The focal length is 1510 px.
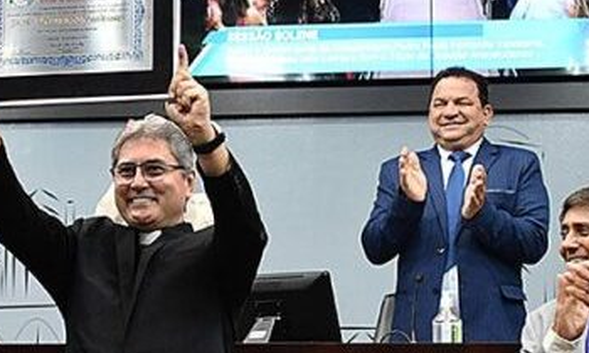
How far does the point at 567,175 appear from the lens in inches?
236

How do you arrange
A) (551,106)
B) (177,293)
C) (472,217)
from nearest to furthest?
(177,293) → (472,217) → (551,106)

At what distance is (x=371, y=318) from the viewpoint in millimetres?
6045

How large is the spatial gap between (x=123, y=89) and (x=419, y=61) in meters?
3.25

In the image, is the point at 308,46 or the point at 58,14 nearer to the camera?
the point at 58,14

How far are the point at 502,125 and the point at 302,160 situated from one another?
0.81 meters

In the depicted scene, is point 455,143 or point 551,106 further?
point 551,106

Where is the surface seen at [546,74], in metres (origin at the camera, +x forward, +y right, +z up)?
(5.99, 0.99, 0.40)

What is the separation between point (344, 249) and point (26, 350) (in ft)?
9.02

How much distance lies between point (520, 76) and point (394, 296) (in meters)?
1.94

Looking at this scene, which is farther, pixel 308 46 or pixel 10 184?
pixel 308 46

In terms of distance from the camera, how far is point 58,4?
3033 mm

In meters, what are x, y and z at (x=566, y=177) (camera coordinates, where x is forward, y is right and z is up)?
(6.00, 1.07, 0.00)

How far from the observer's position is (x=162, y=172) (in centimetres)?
285

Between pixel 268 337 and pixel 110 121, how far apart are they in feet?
9.33

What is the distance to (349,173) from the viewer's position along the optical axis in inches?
241

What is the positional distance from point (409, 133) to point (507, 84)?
43 cm

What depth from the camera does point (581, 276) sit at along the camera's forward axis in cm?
288

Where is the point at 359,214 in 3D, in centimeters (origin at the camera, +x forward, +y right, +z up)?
(610, 26, -15)

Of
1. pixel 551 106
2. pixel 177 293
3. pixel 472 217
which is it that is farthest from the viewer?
pixel 551 106

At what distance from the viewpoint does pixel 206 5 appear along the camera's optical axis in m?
6.22

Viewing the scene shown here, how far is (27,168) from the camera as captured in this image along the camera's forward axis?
6242 millimetres

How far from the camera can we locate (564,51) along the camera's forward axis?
19.7 feet
